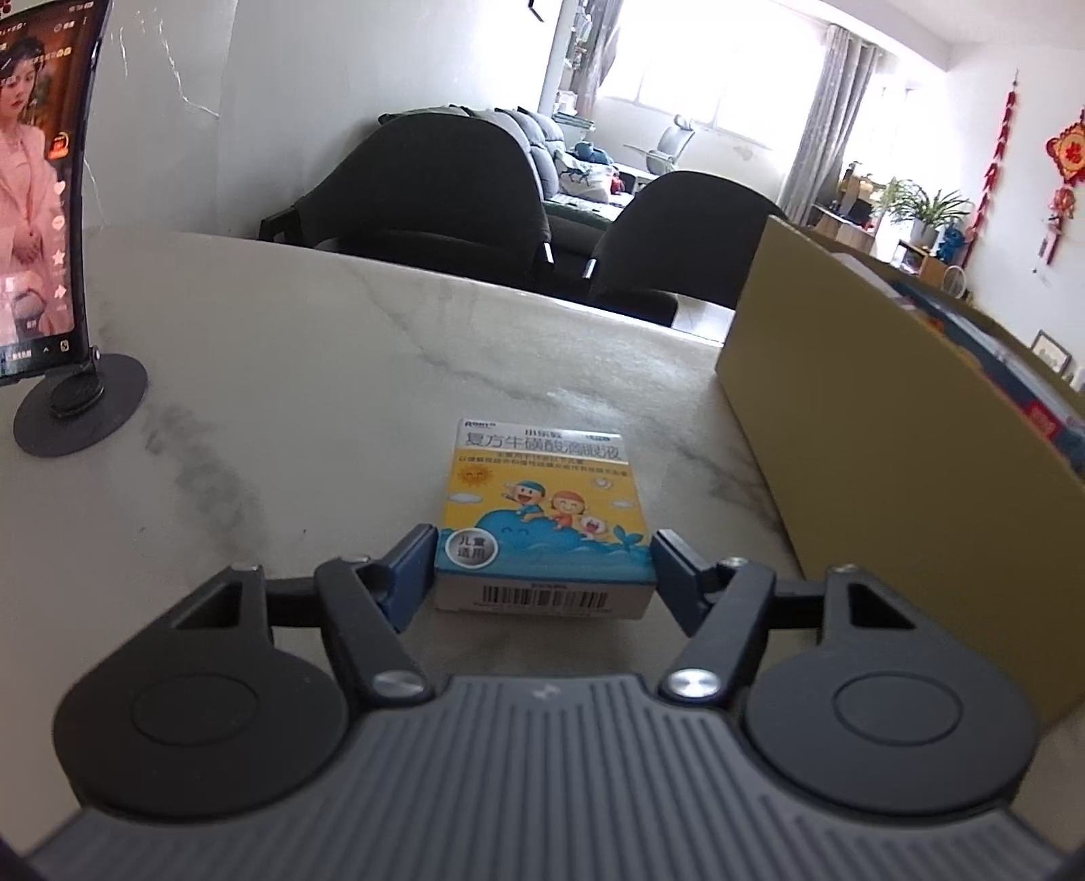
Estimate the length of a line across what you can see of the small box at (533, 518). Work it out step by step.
Real size ≈ 5.8 cm
Opposite edges: (444, 514), (644, 524)
Size in pixels = √((644 − 444)² + (524 − 514)²) = 200 px
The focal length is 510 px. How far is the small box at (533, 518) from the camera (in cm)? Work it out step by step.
Distance = focal length × real size / size in pixels = 510 × 5.8 / 200 = 14.8 cm
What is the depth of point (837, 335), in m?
0.197
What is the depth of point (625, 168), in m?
3.486
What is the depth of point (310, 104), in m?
0.739
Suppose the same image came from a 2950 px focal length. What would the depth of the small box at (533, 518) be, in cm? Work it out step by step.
Distance = focal length × real size / size in pixels = 2950 × 5.8 / 200 = 85.5 cm
